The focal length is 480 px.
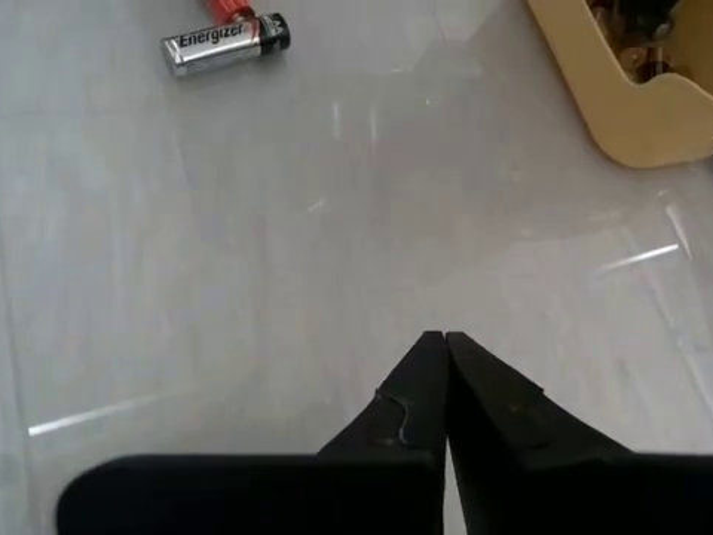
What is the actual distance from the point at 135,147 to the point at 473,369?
0.490 feet

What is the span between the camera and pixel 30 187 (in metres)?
0.16

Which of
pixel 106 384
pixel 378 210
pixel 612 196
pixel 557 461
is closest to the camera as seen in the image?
pixel 557 461

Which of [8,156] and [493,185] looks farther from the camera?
[493,185]

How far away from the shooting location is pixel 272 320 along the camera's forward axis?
0.17 meters

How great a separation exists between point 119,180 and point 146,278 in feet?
0.12

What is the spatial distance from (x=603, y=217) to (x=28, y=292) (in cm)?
23.0

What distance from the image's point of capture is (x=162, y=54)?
0.636ft

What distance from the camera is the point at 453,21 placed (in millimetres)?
243

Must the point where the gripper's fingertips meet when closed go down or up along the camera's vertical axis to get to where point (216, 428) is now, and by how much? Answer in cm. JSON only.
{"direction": "down", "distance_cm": 3.0}

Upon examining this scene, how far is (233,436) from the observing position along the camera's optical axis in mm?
150

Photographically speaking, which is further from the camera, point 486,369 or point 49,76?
point 49,76

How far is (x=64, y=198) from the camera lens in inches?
6.48

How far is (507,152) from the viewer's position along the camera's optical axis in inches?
8.67

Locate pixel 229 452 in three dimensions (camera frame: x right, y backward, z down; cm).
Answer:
(-3.8, -14.8, 5.6)

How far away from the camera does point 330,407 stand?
159 mm

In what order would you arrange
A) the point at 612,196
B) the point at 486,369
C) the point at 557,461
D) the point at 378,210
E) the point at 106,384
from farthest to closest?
the point at 612,196 > the point at 378,210 > the point at 106,384 > the point at 486,369 > the point at 557,461

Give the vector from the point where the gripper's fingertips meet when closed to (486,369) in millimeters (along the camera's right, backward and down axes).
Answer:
(3, 26, -2)

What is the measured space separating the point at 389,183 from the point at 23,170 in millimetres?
127

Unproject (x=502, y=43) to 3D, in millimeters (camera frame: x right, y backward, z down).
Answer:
(77, -247, -118)

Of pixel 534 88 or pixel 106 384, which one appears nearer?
pixel 106 384

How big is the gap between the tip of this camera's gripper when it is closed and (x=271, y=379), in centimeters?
7.1

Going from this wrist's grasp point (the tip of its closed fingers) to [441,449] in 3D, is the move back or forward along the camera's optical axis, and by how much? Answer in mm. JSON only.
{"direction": "back", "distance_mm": 50}

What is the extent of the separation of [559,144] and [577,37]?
0.05 meters

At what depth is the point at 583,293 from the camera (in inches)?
7.93

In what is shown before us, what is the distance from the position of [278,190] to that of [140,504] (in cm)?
15.6

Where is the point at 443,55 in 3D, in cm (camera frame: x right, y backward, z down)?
(4.3, -23.3, -10.4)
